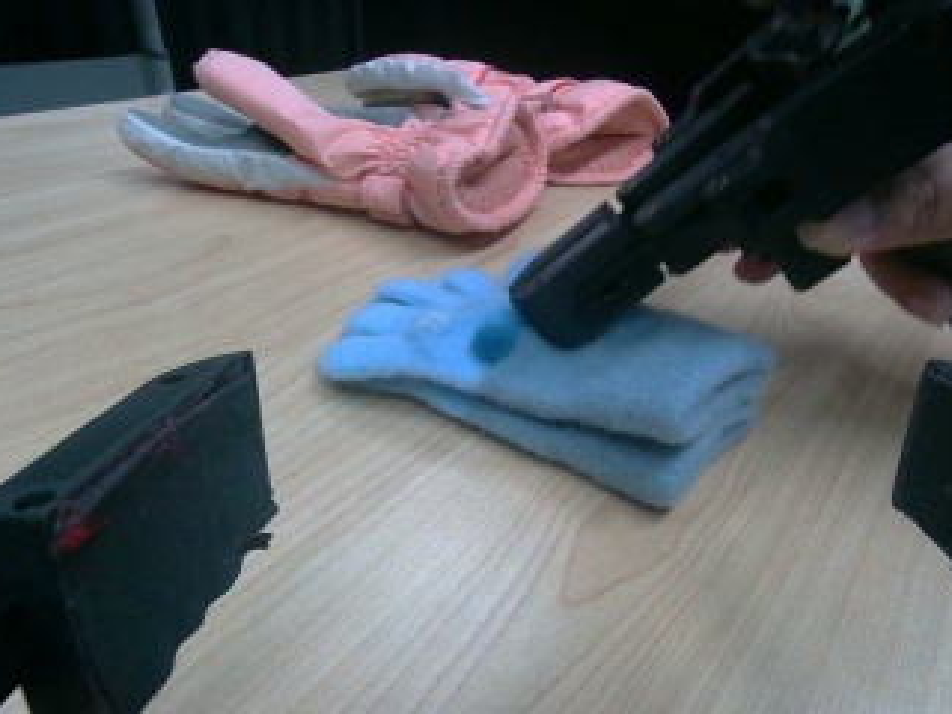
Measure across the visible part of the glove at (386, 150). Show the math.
True span ≈ 20.0 cm
Opposite edges: (164, 111), (542, 178)
Span in pixels = √((542 - 164)² + (178 - 111)²) = 384 px
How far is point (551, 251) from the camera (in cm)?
19.4
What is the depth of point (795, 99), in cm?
14.3
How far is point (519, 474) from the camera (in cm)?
18.3
